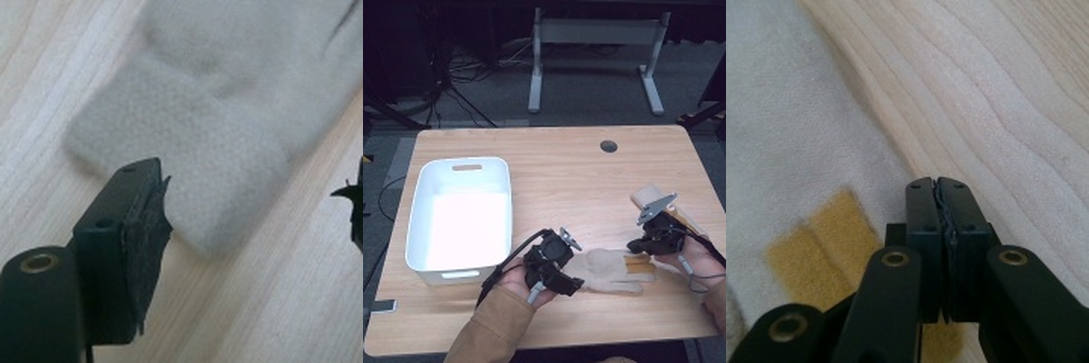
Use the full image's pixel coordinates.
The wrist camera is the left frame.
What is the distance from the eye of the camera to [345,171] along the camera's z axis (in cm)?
16.8

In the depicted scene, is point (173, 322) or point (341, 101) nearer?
point (173, 322)

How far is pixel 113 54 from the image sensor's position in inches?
6.96

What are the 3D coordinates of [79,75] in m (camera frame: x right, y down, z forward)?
(-0.041, -0.043, 0.174)

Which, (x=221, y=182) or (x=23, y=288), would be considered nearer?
(x=23, y=288)

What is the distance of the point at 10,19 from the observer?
0.587 ft

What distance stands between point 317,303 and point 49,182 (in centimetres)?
11.4

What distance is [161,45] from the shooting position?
0.500 ft

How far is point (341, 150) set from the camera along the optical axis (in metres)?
0.171

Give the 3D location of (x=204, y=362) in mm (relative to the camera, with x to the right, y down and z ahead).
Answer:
(9, 67, 147)

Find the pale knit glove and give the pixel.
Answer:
(240, 84)

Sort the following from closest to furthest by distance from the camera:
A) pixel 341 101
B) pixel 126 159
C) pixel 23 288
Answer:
pixel 23 288 → pixel 126 159 → pixel 341 101

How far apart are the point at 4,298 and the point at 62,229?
0.296 feet

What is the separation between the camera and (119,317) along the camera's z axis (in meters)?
0.081

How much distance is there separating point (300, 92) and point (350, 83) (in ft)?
0.085

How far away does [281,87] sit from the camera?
16.7cm

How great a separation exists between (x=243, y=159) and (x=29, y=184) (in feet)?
0.269

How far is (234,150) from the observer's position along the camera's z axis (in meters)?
0.152
